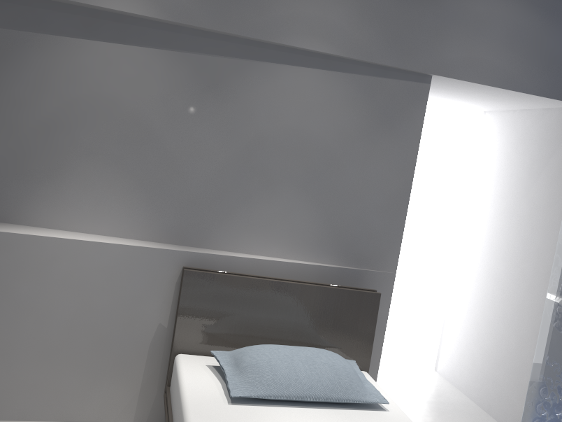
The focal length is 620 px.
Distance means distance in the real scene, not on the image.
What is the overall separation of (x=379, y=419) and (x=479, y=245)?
2.20 m

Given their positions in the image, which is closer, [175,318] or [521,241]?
[175,318]

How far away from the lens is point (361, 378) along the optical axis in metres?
2.89

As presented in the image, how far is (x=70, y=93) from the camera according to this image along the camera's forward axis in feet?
9.82

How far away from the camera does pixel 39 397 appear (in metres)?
2.94

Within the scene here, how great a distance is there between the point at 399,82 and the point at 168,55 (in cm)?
124

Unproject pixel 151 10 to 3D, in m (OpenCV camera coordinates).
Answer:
(-0.62, -0.96, 2.95)

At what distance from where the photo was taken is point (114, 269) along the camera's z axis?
297cm

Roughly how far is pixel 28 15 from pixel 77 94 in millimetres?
428

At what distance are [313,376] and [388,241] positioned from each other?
3.43ft

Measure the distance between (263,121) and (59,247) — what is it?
1195mm

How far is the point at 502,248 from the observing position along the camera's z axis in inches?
165

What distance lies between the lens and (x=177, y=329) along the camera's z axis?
3017 mm

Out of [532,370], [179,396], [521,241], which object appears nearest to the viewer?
[179,396]

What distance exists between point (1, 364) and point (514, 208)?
3.20m

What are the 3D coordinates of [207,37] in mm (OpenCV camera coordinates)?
(-369, -874, 3102)

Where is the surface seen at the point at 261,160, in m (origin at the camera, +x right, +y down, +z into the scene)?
(-0.10, -0.26, 3.24)

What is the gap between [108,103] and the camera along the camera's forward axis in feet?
9.97

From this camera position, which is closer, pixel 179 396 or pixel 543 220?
pixel 179 396

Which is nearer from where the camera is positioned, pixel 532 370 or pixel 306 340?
pixel 306 340

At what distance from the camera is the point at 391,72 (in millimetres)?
3333

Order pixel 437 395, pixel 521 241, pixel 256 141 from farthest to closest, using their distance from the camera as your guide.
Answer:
pixel 437 395
pixel 521 241
pixel 256 141

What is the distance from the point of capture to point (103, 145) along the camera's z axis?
3057 millimetres
